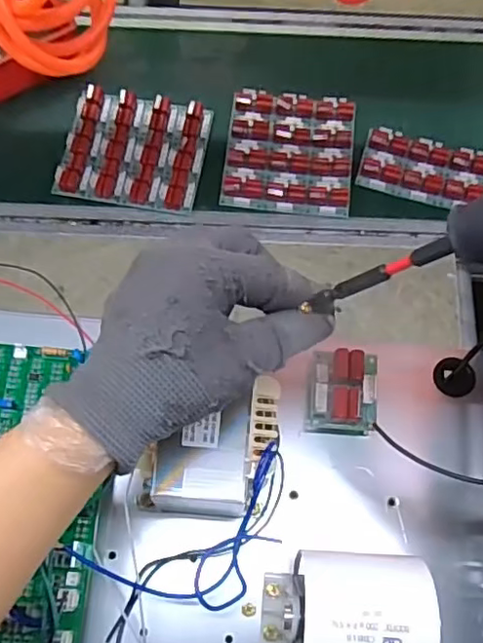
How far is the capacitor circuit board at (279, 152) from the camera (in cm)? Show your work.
Opposite edges: (226, 148), (353, 160)
Real size ≈ 16.9 cm
Apparent size = sqrt((353 - 226)^2 + (160 - 148)^2) = 128 px
Focal length ≈ 590 px
Depth = focal length * real size / apparent size = 590 * 16.9 / 128 = 77.9 cm
